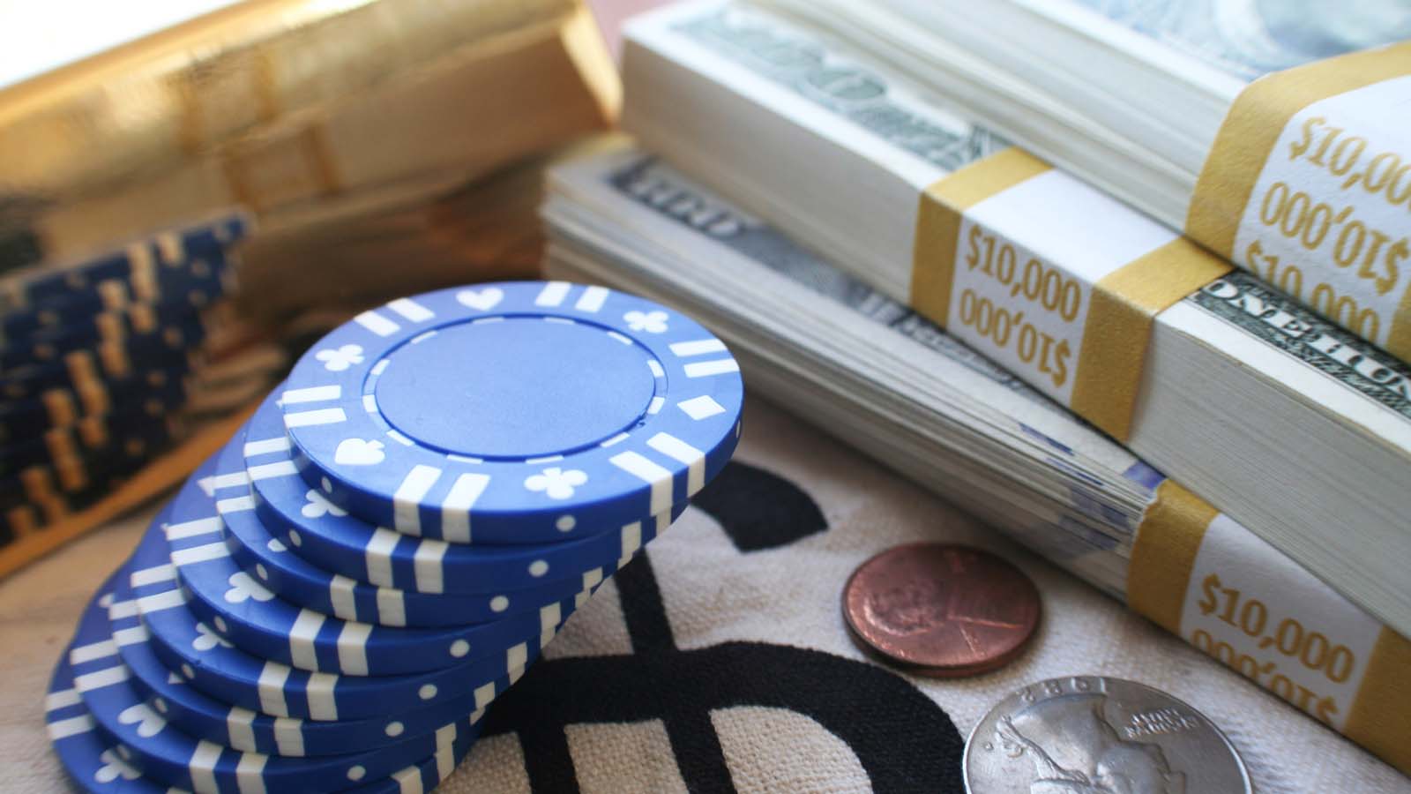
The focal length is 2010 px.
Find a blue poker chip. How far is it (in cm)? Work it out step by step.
Location: (514, 413)
Edges: (286, 422), (738, 404)
Size in the image = sqrt((738 - 286)**2 + (422 - 404)**2) = 452 px
Real size ~ 4.1 cm
Depth = focal length * real size / size in the image = 2010 * 4.1 / 452 = 18.2 cm
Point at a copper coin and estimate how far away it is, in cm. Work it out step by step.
Location: (942, 608)
Edges: (843, 598), (1037, 619)
Size in the image = sqrt((1037 - 843)**2 + (619 - 598)**2) = 195 px
Real size ~ 1.9 cm
Depth = focal length * real size / size in the image = 2010 * 1.9 / 195 = 19.6 cm
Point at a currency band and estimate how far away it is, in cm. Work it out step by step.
Location: (1050, 279)
Edges: (921, 197), (1149, 338)
Size in the image = sqrt((1149 - 921)**2 + (338 - 197)**2) = 268 px
Real size ~ 2.6 cm
Depth = focal length * real size / size in the image = 2010 * 2.6 / 268 = 19.5 cm
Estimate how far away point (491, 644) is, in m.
0.17
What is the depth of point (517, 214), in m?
0.25
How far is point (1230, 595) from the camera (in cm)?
18.8
